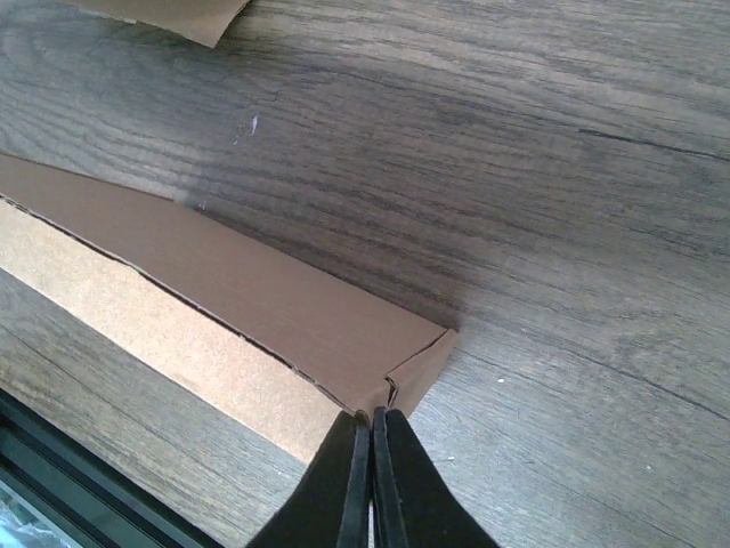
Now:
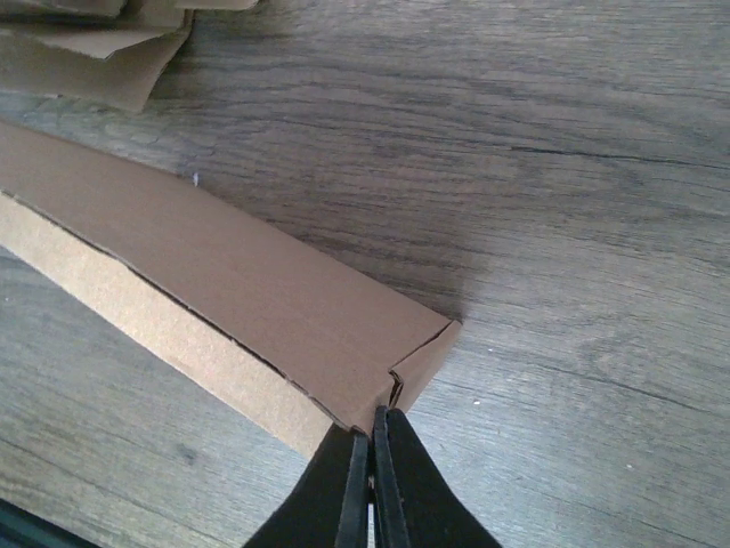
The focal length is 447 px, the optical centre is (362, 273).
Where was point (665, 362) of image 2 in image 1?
[705, 368]
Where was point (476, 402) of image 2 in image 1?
[500, 380]
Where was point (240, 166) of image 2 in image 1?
[300, 114]
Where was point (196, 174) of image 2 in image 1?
[256, 117]
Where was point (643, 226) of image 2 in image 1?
[705, 226]
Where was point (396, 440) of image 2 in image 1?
on the gripper
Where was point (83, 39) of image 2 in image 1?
out of view
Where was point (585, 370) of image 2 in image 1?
[618, 364]
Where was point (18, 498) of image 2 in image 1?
[40, 405]
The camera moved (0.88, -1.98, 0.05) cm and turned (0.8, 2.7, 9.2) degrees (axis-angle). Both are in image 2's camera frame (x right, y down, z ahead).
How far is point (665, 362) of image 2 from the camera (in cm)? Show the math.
In image 1: (705, 368)
Lens distortion: small
Corrected for the turn = (705, 368) rotated by (-0.8, -2.7, -9.2) degrees = (684, 318)
Disparity in y = 318 - 362 = -44 px
Pixels from centre = 318 - 273 = 45 px
Depth = (focal length * move down - pixels from centre * move ahead) / disparity = (447 * (-1.98) - 45 * 0.05) / (-44) = (-885.06 - 2.25) / (-44) = -887.31 / (-44) = 20.2 cm
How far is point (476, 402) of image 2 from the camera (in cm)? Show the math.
In image 1: (500, 380)
Lens distortion: small
Corrected for the turn = (500, 380) rotated by (-0.8, -2.7, -9.2) degrees = (493, 363)
Disparity in y = 363 - 402 = -39 px
Pixels from centre = 363 - 273 = 90 px
Depth = (focal length * move down - pixels from centre * move ahead) / disparity = (447 * (-1.98) - 90 * 0.05) / (-39) = (-885.06 - 4.5) / (-39) = -889.56 / (-39) = 22.8 cm
